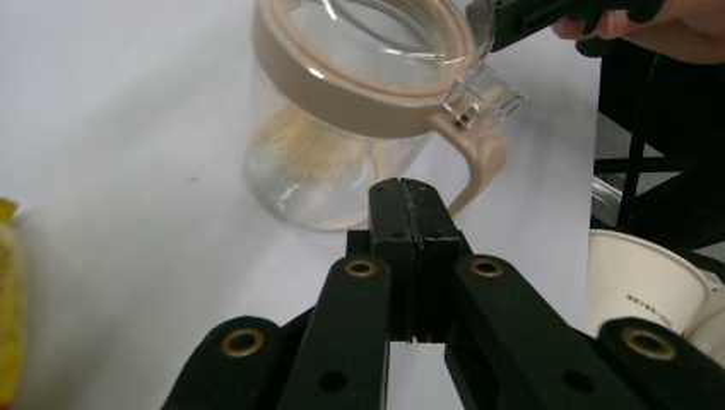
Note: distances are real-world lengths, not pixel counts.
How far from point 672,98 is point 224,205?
4.626 ft

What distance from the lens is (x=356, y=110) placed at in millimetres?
116

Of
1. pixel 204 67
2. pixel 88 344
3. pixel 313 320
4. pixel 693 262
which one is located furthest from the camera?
pixel 693 262

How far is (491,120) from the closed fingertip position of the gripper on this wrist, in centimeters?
4.7

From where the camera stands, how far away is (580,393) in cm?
4.6

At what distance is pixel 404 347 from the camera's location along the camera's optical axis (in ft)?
0.571

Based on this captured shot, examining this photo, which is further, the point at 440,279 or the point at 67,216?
the point at 67,216

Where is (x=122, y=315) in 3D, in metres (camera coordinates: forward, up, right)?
(0.145, -0.043, -0.095)

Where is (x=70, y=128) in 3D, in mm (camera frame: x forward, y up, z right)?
(173, 36, -137)

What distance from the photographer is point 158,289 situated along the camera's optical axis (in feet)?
0.503

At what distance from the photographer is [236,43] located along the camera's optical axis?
0.231 metres

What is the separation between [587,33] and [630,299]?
16.1cm

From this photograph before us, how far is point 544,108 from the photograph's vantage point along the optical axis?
0.977ft

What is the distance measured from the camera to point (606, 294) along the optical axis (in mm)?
229

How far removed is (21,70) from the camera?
7.06 inches

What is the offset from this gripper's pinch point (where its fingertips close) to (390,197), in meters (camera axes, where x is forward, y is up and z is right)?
(-0.007, 0.004, -0.002)

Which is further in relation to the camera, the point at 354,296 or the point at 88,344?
the point at 88,344

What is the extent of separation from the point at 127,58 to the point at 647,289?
336 mm

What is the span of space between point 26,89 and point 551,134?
325 millimetres

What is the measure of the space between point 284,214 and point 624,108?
4.703 feet

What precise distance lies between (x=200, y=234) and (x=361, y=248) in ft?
0.348

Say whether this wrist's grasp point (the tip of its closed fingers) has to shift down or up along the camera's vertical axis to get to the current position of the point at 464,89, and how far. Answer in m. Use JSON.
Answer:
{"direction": "up", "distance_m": 0.041}

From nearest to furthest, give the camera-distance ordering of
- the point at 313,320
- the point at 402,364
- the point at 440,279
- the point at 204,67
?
the point at 313,320, the point at 440,279, the point at 402,364, the point at 204,67

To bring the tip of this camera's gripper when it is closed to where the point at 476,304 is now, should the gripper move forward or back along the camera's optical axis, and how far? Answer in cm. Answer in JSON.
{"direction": "back", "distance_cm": 4.8}

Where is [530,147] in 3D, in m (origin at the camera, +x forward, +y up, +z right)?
(0.270, 0.042, 0.123)

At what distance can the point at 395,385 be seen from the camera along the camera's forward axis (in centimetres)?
16.5

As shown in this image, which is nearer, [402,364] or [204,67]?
[402,364]
